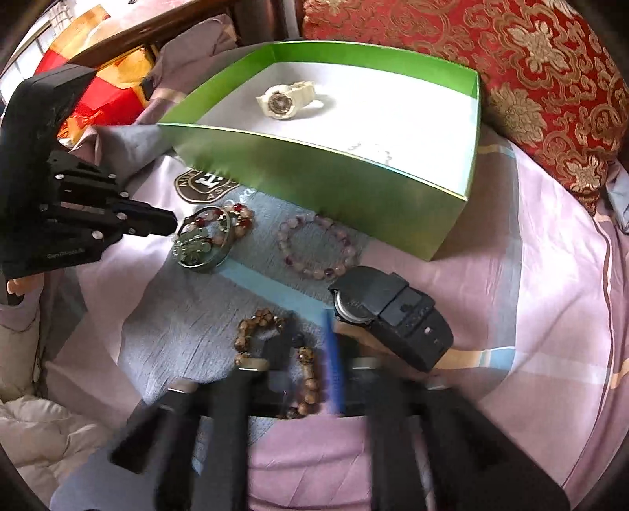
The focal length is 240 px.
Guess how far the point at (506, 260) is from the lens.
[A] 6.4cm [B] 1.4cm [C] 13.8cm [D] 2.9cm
C
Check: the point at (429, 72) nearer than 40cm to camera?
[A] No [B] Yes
B
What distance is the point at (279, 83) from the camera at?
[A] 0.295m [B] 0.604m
A
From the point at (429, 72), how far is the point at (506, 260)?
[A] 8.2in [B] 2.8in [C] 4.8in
A
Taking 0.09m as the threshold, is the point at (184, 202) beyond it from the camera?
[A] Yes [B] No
A
